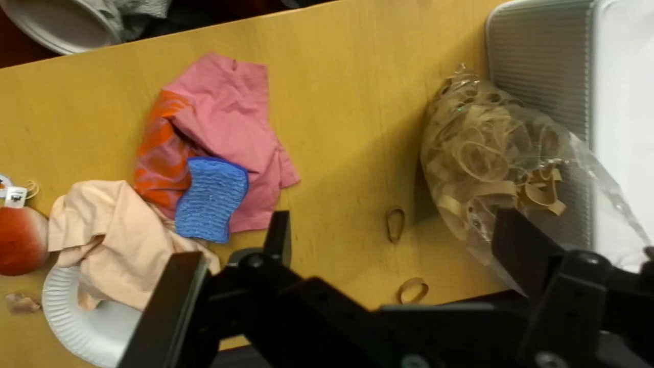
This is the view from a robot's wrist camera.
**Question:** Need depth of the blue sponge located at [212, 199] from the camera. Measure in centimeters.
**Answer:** Approximately 42.3 cm.

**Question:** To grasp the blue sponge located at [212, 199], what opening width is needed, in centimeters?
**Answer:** Close to 6.2 cm.

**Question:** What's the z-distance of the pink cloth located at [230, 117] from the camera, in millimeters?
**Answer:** The pink cloth located at [230, 117] sits about 444 mm away.

